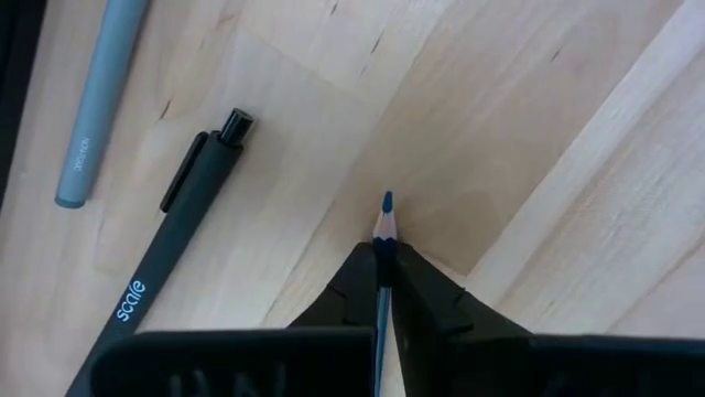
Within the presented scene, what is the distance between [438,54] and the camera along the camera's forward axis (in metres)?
0.091

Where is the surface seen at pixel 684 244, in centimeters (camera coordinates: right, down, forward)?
(9.0, 1.2, 9.6)

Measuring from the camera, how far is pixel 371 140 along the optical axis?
0.325 ft

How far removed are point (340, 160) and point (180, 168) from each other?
48 mm

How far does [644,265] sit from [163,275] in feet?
0.479

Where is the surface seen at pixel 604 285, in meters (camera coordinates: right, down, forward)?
(0.072, 0.024, 0.102)

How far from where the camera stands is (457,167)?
0.322 ft

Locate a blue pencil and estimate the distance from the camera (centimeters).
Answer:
[384,225], 10.3 centimeters

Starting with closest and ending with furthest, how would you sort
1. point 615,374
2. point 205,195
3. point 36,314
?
1. point 615,374
2. point 205,195
3. point 36,314

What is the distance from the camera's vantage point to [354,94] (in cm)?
9.6

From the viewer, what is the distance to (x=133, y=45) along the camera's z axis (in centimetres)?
9.9

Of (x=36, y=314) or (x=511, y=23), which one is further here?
(x=36, y=314)

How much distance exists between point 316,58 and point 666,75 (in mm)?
87

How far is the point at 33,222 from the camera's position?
0.401ft

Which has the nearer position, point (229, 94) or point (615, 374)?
point (615, 374)

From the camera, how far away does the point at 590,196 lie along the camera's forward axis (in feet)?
0.315

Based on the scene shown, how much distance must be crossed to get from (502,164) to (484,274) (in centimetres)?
3.3

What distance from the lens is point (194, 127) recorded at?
0.343 feet
